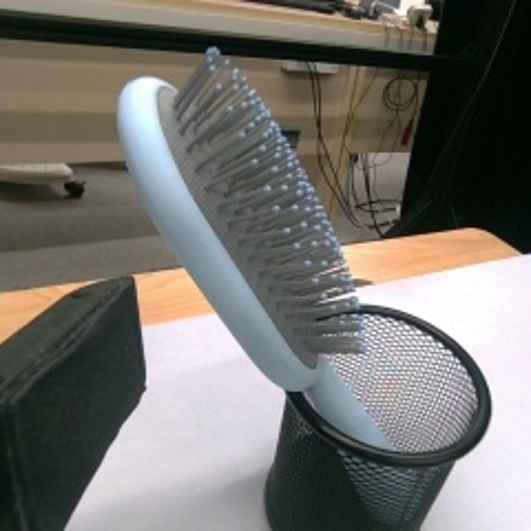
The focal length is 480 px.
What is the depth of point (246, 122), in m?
0.132
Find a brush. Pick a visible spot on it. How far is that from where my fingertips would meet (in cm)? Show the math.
Where the fingertips would meet: pixel (356, 297), depth ≈ 11.4 cm
Brush: pixel (233, 206), depth ≈ 13.3 cm
Ahead = object depth − fingertip depth = 13.3 − 11.4 = 1.9 cm
Right of the fingertips ≈ -3.2 cm
Down from the fingertips ≈ -2.4 cm
Straight-line distance = √(ahead² + right² + down²) = √(1.9² + (-3.2)² + (-2.4)²) = 4.4 cm
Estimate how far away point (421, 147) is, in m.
1.416
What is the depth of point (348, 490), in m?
0.185
